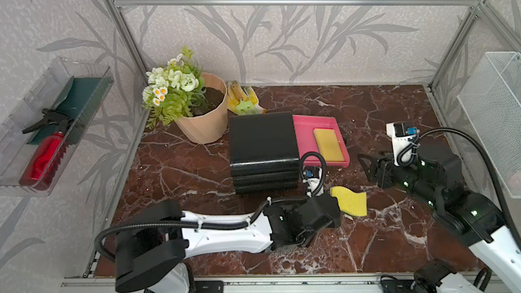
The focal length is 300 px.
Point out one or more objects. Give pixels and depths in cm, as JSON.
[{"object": "dark green trowel", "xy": [76, 102], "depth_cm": 74.1}, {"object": "beige flower pot", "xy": [205, 126], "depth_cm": 94.3}, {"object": "green white artificial flowers", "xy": [171, 90], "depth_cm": 81.3}]
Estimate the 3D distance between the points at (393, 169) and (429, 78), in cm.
77.6
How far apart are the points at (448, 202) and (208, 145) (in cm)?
75.8
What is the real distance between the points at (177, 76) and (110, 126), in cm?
37.9
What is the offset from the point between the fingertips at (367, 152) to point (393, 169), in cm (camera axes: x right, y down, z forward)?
2.7, 2.4, -9.5
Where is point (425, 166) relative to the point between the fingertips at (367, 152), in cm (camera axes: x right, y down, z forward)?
4.6, -0.1, -19.1
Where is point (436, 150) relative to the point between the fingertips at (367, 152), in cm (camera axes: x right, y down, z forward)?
6.9, -2.9, -18.7
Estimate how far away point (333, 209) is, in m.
0.595
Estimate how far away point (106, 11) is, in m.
0.966
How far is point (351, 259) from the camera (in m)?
0.813
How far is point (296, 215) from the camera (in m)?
0.610
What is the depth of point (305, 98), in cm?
118.9
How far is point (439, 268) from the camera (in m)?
0.669
